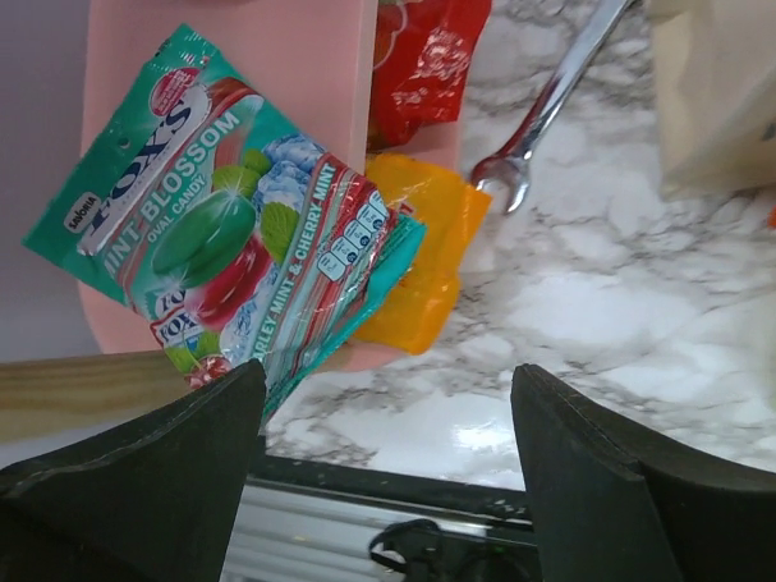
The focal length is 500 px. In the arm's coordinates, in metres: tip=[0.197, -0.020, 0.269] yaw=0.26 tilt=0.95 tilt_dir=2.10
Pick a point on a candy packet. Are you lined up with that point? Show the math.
Candy packet: at (206, 214)
Where the gripper would land if lowered straight down: (522, 344)
Gap right in the image ~ -0.103 m
Gap up in the image ~ 0.065 m
Image right, in the arm's axes = (cos(yaw), sin(yaw)) = (cos(0.26), sin(0.26)) = (0.966, 0.257)
Image up, in the arm's axes = (-sin(yaw), cos(yaw)) = (-0.257, 0.966)
Move = gap right * image right + gap up * image up = -0.103 * (0.966, 0.257) + 0.065 * (-0.257, 0.966) = (-0.116, 0.036) m
New position = tip + move = (0.197, -0.020) + (-0.116, 0.036) = (0.081, 0.016) m
Length of the move = sqrt((-0.116)**2 + 0.036**2) = 0.121 m
Lined up (within 0.02 m)? 0.121 >= 0.02, so no
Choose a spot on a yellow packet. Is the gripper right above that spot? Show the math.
Yellow packet: at (430, 192)
Where the gripper would land if lowered straight down: (522, 344)
Gap right in the image ~ -0.048 m
Gap up in the image ~ 0.104 m
Image right, in the arm's axes = (cos(yaw), sin(yaw)) = (cos(0.26), sin(0.26)) = (0.966, 0.257)
Image up, in the arm's axes = (-sin(yaw), cos(yaw)) = (-0.257, 0.966)
Move = gap right * image right + gap up * image up = -0.048 * (0.966, 0.257) + 0.104 * (-0.257, 0.966) = (-0.073, 0.088) m
New position = tip + move = (0.197, -0.020) + (-0.073, 0.088) = (0.124, 0.068) m
Length of the move = sqrt((-0.073)**2 + 0.088**2) = 0.114 m
Lined up (within 0.02 m)? 0.114 >= 0.02, so no
